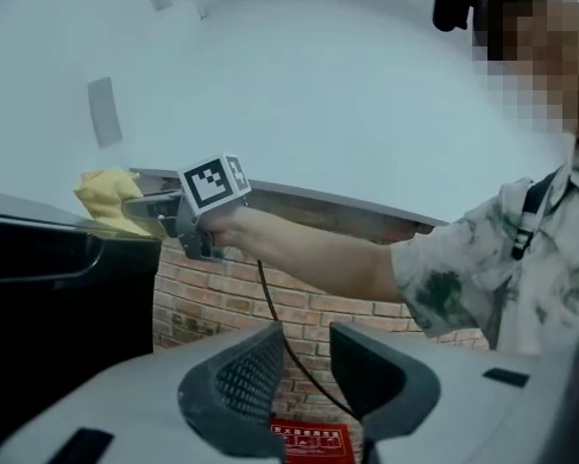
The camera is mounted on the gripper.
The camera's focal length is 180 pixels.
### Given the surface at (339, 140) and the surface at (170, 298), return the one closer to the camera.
surface at (339, 140)

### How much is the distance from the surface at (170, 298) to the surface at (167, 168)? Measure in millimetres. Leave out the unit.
467

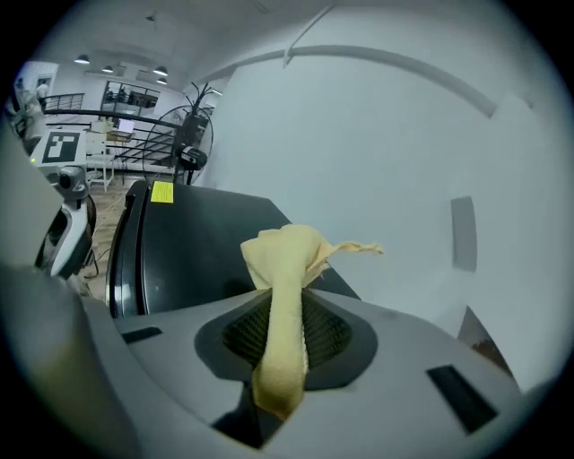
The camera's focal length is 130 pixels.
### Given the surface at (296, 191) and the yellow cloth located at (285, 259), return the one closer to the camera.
yellow cloth located at (285, 259)

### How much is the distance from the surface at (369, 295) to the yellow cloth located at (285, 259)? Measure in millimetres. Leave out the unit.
574

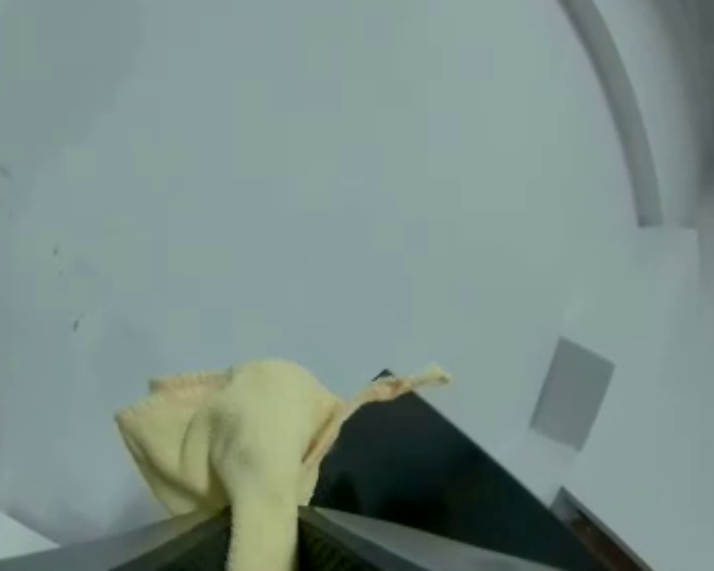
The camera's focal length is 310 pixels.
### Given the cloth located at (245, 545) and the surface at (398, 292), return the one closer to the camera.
cloth located at (245, 545)

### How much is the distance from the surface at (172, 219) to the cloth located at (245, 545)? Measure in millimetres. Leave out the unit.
362

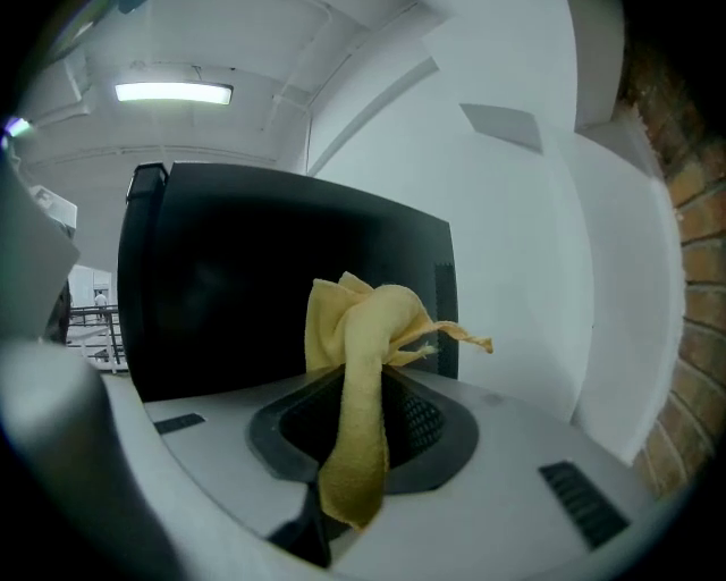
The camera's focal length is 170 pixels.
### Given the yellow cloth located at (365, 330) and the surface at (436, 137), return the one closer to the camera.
yellow cloth located at (365, 330)

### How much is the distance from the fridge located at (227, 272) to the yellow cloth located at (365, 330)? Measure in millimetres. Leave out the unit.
100

